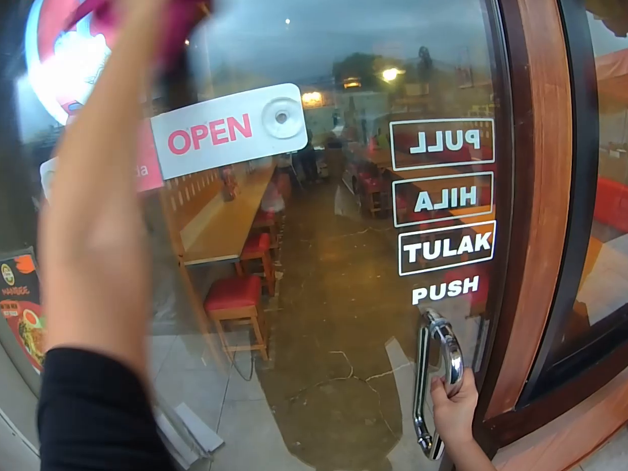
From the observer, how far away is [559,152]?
27.7cm

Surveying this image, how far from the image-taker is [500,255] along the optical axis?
379 millimetres

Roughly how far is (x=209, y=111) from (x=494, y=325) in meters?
0.482

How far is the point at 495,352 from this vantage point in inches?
16.16

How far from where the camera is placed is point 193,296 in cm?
162.0

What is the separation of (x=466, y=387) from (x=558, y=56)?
0.432 m

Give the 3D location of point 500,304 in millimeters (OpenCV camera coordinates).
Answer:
(271, 102, 390)

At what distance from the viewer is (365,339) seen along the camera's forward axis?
1.967 meters

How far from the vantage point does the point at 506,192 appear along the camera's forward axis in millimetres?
342

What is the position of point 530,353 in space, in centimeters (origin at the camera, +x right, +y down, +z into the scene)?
(35.4, 19.8, 39.7)

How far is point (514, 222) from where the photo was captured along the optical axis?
33.6 centimetres

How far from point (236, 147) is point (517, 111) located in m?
0.318

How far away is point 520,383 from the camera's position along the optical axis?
0.421m

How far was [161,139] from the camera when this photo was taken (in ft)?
0.959

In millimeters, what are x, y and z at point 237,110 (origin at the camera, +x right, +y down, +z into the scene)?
(-78, -125, 291)
